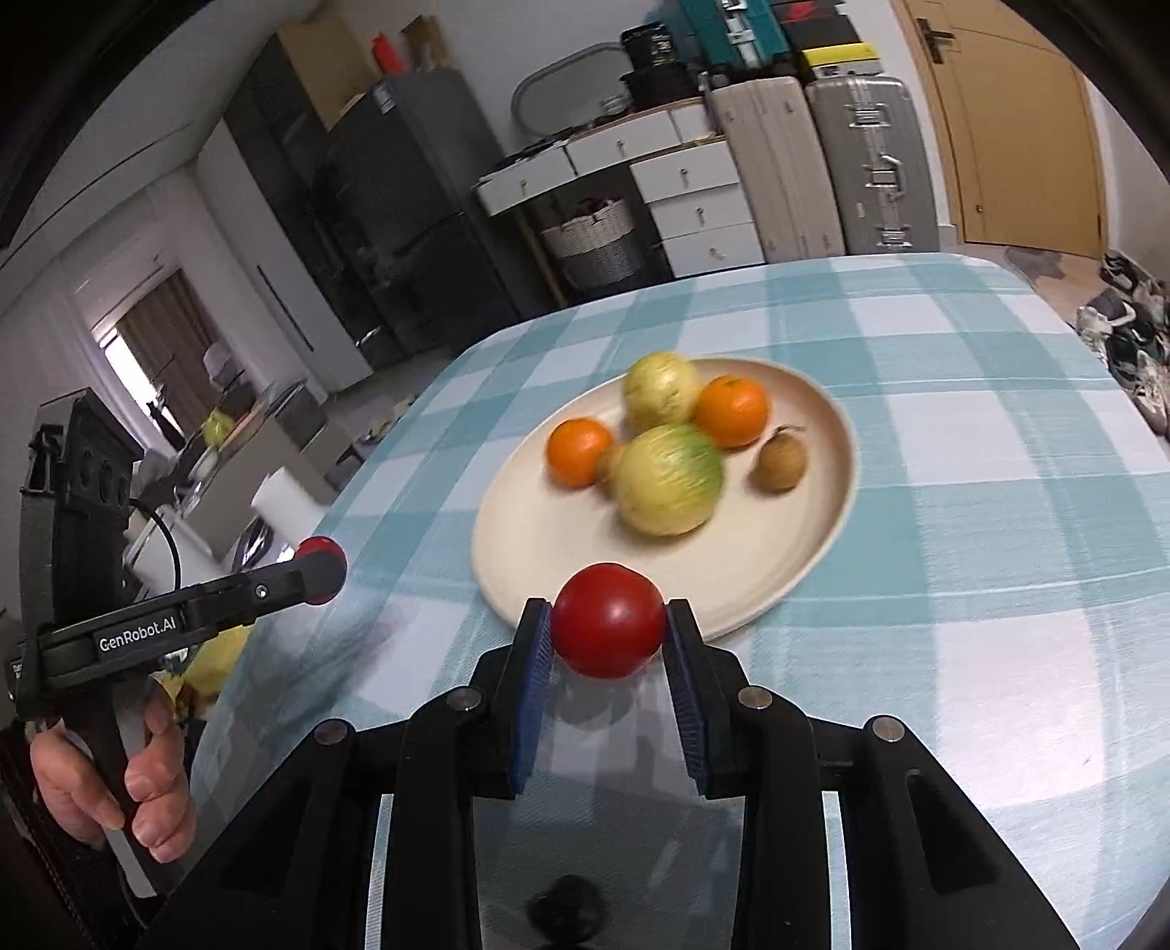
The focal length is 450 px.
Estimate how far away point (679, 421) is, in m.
0.249
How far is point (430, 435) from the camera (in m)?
0.447
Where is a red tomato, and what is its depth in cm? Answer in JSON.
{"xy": [607, 614], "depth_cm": 11.1}
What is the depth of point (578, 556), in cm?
23.6
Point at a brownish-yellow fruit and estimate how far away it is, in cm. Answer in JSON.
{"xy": [782, 463], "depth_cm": 20.0}
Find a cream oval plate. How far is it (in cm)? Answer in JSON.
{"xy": [538, 532], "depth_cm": 25.8}
